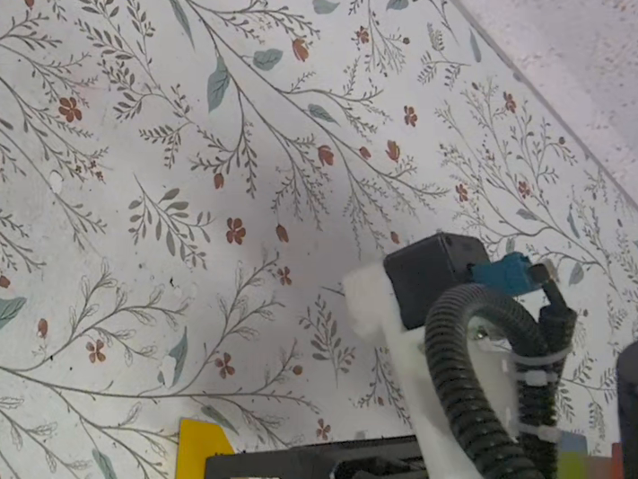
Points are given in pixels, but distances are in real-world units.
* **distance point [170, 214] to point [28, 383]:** 0.130 meters.
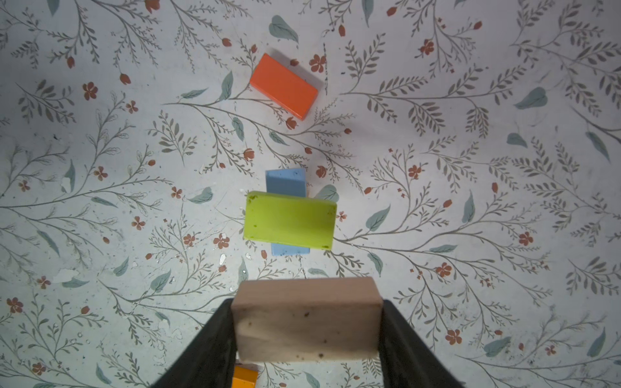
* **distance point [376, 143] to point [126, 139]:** 0.261 meters.
